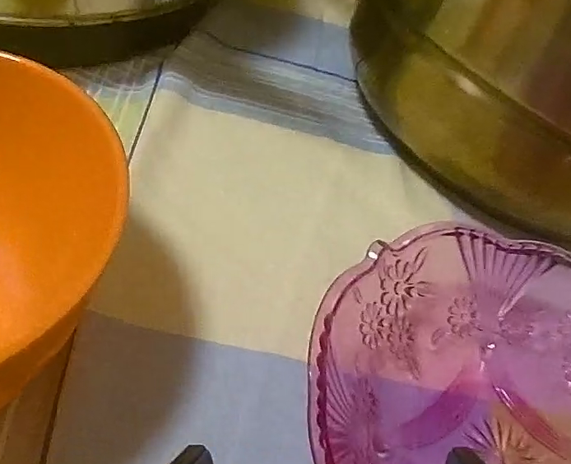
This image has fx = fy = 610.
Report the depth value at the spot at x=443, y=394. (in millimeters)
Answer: 236 mm.
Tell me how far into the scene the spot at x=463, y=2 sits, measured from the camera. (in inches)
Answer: 10.5 in.
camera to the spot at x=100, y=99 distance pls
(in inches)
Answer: 12.3 in.
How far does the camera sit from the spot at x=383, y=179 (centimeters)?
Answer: 32.3 cm.
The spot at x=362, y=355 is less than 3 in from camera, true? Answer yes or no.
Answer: No.
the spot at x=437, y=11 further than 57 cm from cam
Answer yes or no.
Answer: No.
